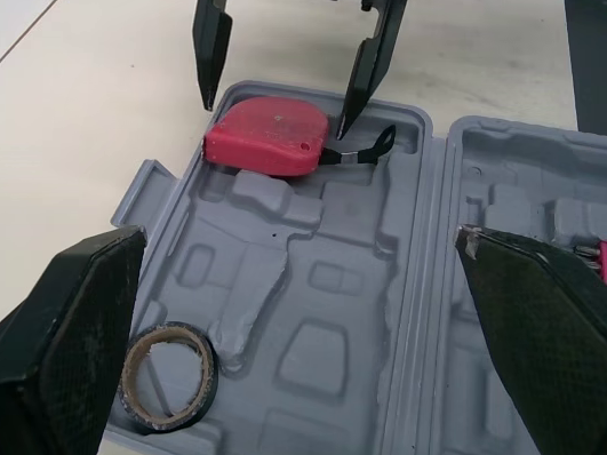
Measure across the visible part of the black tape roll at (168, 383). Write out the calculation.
Actual size ≈ 4.2 cm
Edges: (168, 322), (168, 431)
Size in pixels = 431 - 322 = 109 px
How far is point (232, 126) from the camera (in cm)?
23.3
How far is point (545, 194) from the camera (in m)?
0.230
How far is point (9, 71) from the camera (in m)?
0.328
